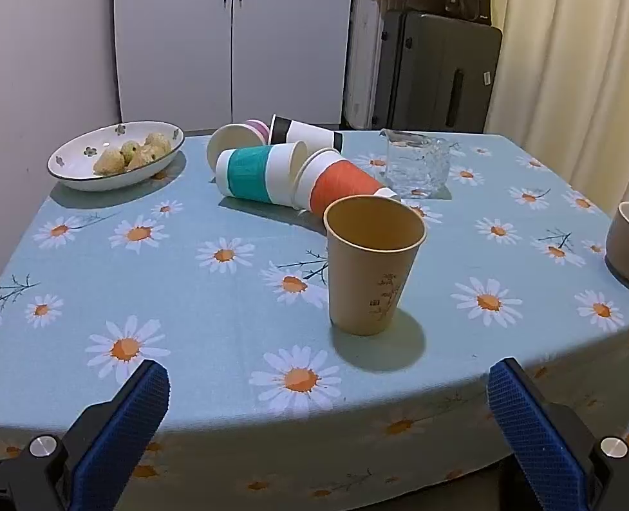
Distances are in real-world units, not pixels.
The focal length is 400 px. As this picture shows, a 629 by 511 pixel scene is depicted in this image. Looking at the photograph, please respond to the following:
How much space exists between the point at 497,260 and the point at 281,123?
302 mm

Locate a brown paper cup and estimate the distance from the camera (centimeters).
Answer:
[371,268], 25.3 centimeters

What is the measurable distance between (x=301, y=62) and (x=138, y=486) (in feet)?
5.492

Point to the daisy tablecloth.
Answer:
(175,313)

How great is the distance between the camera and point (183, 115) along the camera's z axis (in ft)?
5.250

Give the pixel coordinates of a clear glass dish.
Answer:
[416,165]

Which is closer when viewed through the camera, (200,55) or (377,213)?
(377,213)

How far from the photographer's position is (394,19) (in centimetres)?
123.0

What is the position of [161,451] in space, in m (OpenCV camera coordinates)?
(-0.103, 0.130, 0.228)

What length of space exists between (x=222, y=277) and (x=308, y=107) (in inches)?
60.27

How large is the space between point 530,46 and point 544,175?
0.820 metres

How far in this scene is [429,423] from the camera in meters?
0.287

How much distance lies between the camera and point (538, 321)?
313mm

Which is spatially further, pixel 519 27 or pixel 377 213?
pixel 519 27

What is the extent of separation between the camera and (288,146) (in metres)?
0.404

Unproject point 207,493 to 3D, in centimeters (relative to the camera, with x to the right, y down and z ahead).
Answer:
(-9.0, 19.5, 27.7)

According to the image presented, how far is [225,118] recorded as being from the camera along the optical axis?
166.0cm

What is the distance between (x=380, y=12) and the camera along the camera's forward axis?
51.82 inches

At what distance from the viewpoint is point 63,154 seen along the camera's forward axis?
49.2cm

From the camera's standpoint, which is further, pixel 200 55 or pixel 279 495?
pixel 200 55
